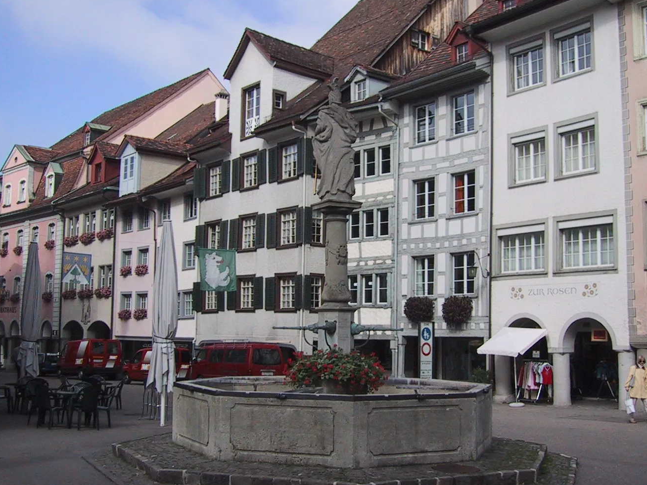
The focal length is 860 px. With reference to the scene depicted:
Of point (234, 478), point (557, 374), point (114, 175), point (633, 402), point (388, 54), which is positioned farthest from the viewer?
point (114, 175)

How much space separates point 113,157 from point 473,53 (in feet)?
88.9

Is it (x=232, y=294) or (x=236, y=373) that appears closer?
(x=236, y=373)

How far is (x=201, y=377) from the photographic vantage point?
29.8 meters

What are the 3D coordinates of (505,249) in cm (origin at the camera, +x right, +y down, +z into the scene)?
(610, 23, 2894)

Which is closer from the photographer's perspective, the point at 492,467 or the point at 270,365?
the point at 492,467

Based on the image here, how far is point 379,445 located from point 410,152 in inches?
908

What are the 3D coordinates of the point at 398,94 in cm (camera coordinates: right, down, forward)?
(282, -559, 3249)

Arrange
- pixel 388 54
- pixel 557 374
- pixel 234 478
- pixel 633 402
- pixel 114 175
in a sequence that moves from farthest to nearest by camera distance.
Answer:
pixel 114 175 > pixel 388 54 > pixel 557 374 > pixel 633 402 > pixel 234 478

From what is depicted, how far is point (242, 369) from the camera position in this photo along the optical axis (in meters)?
27.6

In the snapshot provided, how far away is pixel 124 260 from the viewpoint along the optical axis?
48155 millimetres

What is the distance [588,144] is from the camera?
1038 inches

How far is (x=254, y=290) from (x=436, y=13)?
15.0 m

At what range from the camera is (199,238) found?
139ft

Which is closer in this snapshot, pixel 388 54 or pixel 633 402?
pixel 633 402

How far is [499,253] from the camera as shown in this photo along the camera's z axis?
28.9 metres

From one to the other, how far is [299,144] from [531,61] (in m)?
11.7

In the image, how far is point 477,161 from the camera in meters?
29.9

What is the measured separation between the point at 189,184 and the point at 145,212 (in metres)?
4.60

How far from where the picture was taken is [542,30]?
28.0m

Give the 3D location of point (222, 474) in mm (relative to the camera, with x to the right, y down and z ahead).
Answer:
(-1189, 2739, 10164)

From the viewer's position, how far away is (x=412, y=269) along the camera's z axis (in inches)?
1274

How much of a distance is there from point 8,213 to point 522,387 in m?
44.0
